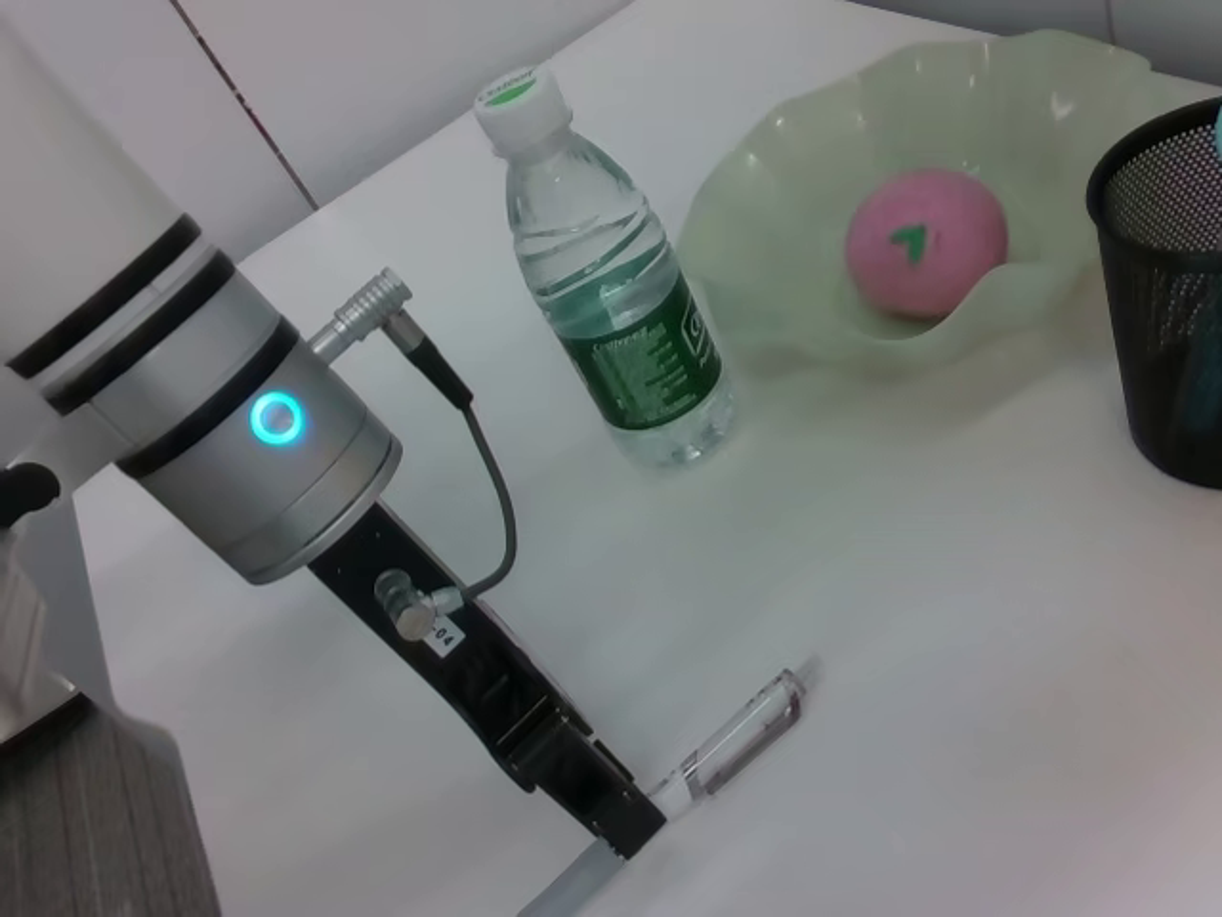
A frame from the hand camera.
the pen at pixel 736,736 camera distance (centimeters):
40.0
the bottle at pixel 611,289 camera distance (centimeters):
45.6
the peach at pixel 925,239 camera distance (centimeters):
48.4
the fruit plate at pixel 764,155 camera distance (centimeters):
57.8
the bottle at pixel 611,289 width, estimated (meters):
0.060
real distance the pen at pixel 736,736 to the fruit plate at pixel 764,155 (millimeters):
306
